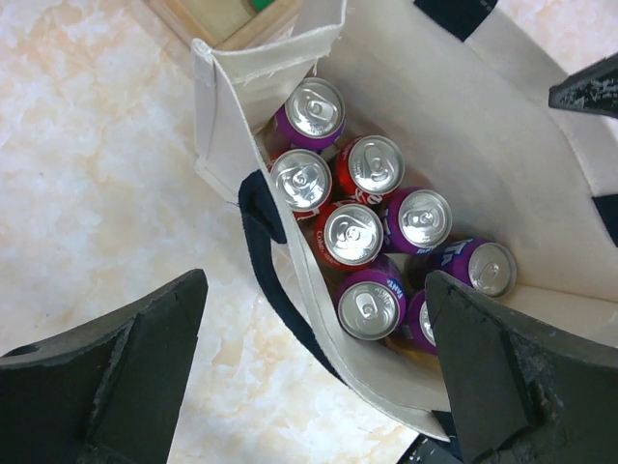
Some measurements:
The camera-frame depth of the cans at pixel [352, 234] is 33.1 cm.
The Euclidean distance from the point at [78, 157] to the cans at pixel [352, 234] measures 29.8 cm.
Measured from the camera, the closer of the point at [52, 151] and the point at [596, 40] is the point at [52, 151].
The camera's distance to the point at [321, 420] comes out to 43.6 cm.
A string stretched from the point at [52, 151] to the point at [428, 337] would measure 41.6 cm.
